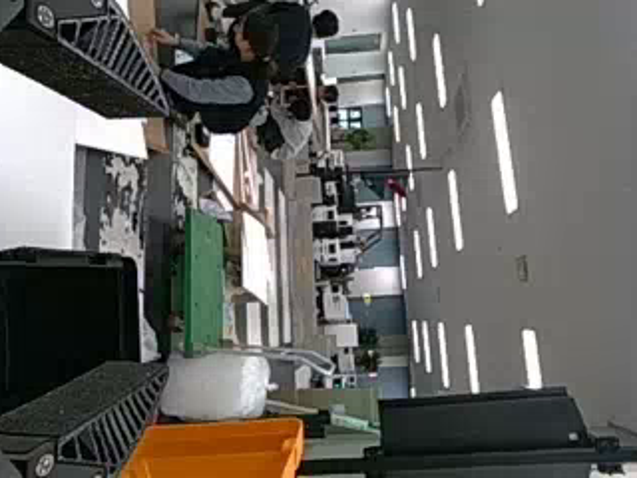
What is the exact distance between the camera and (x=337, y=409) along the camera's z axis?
291.0 centimetres

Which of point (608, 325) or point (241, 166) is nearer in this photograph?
point (608, 325)

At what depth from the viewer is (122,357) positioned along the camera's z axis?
458 mm

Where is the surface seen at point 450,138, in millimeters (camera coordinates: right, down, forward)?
(2055, -1565, 6666)

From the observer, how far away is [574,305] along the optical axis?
3182mm

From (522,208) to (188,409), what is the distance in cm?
339.5

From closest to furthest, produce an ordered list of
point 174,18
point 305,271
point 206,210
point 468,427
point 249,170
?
point 468,427, point 174,18, point 206,210, point 249,170, point 305,271

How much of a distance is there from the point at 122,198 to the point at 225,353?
972 mm

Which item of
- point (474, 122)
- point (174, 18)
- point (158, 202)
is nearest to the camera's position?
point (158, 202)

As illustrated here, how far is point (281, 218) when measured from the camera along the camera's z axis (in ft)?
20.424

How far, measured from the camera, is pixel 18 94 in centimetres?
51.8

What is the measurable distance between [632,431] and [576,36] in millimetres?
2591

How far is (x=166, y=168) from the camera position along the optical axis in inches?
103.88

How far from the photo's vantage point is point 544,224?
11.883 feet

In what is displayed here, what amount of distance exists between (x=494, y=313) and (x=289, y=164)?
146.00 inches

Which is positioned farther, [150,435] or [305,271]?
[305,271]

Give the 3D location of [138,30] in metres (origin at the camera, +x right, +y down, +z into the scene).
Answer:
(-0.927, -1.072, 2.224)

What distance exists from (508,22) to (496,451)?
13.301ft

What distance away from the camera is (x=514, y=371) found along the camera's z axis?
4520 mm

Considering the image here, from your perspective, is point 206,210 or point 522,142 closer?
point 206,210

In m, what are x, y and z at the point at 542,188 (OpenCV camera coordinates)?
(1.896, -0.431, 3.609)

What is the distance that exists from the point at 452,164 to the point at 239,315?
14.303ft

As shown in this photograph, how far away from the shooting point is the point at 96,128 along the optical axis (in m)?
1.846
